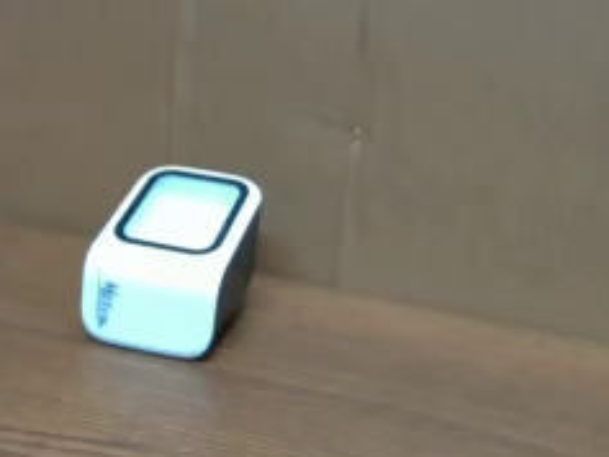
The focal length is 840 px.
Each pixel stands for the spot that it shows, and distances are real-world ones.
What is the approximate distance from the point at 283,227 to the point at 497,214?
0.165m

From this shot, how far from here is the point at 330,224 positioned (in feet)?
2.097

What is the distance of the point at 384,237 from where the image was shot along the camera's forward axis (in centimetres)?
62.8

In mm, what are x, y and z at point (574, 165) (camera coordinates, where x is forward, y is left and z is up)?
(567, -184, 42)

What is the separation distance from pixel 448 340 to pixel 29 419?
28.5cm

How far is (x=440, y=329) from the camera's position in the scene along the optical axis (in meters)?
0.595

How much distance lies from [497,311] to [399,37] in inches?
8.27

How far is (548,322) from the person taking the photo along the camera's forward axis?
603mm

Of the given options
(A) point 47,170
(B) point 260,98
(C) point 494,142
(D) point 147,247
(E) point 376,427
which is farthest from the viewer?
(A) point 47,170

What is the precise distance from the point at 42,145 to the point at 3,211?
0.079 metres

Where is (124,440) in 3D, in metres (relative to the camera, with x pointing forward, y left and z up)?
(0.435, 0.094, -0.112)

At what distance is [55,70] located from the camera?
2.242 feet

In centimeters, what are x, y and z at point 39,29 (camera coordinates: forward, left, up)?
(67.7, 20.5, 15.3)

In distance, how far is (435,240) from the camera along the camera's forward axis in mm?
614

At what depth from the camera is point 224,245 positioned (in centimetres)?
52.6

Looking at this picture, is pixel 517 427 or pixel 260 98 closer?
pixel 517 427

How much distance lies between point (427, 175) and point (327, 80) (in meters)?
0.098

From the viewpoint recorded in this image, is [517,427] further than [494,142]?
No

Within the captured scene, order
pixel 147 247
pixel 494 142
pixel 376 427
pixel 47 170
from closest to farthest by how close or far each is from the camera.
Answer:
1. pixel 376 427
2. pixel 147 247
3. pixel 494 142
4. pixel 47 170

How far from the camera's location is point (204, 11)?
62.7 cm

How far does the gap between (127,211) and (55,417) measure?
0.505 ft

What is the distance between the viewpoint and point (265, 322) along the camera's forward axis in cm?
58.4
